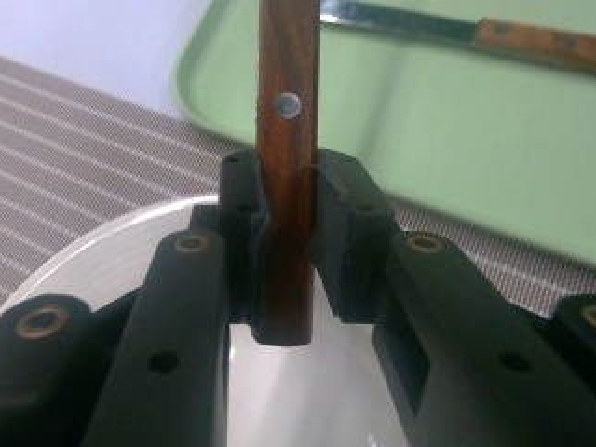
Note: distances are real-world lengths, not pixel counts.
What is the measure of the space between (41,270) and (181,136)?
9.2 cm

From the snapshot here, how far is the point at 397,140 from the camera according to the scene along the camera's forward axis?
0.189 m

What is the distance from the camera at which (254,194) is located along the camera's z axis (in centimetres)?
9.2

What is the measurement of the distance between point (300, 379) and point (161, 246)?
0.330 ft

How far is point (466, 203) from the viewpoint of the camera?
0.178 m

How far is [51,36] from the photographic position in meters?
0.225

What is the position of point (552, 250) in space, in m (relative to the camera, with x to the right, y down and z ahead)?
(0.099, 0.011, 0.167)

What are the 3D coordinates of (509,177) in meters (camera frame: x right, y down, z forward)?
(0.090, -0.020, 0.181)

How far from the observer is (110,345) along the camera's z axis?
0.069 m

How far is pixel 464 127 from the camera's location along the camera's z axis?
0.622ft

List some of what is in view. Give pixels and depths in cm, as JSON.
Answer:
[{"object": "handle", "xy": [287, 168], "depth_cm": 10.2}]

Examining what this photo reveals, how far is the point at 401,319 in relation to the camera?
0.258ft

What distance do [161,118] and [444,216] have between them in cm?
14.6

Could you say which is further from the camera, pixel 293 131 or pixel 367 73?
pixel 367 73

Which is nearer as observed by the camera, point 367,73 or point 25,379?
point 25,379

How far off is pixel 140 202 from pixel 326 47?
4.77 inches

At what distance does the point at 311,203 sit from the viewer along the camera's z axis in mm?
104
